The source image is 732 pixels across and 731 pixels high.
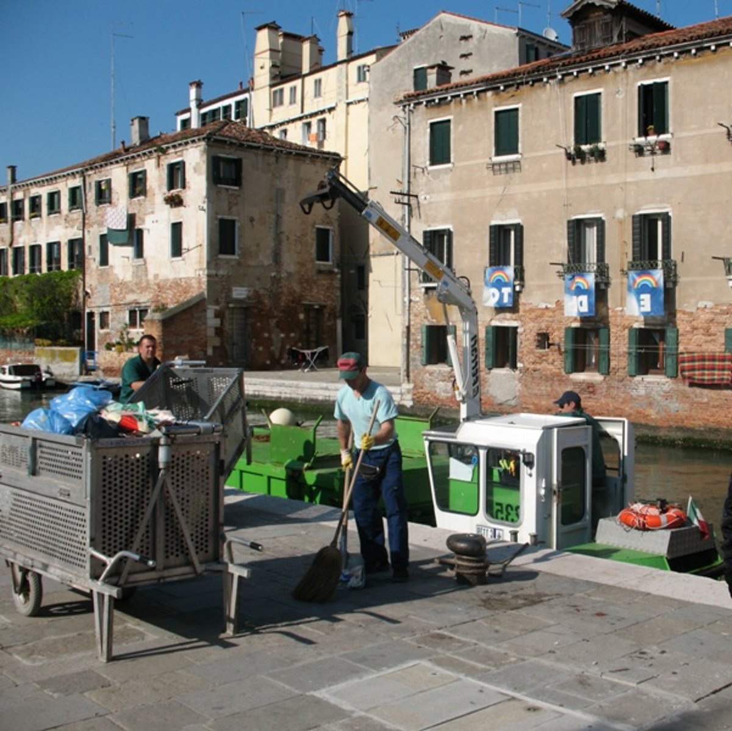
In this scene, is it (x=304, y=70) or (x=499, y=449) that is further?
(x=304, y=70)

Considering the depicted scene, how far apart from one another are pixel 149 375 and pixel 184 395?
578mm

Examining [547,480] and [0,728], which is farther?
[547,480]

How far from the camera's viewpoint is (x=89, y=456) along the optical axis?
214 inches

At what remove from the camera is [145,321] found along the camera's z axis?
37656 mm

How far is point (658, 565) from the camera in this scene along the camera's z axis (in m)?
9.15

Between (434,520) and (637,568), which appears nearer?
(637,568)

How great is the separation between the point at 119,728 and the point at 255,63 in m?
49.5

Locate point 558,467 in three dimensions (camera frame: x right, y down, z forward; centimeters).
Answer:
(186, 98, 949)

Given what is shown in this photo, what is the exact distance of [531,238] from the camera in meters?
27.5

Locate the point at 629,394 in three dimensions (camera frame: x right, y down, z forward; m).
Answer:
(6.84, 0.75, 25.45)

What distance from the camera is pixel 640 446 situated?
24.5 metres

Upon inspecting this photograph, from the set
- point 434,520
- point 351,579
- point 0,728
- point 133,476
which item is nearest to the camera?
point 0,728

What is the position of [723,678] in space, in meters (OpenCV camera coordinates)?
(1.88, 1.65, 5.17)

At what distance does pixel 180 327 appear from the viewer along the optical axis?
37.4 metres

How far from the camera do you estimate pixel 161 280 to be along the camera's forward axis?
1586 inches

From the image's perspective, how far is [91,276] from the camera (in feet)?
147

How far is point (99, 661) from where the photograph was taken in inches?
215

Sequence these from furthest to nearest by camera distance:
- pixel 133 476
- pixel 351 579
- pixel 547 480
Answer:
1. pixel 547 480
2. pixel 351 579
3. pixel 133 476

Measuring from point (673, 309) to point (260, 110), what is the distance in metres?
31.5

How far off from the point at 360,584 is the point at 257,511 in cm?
317

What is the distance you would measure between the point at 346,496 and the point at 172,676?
7.56ft

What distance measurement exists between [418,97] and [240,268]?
39.7 feet
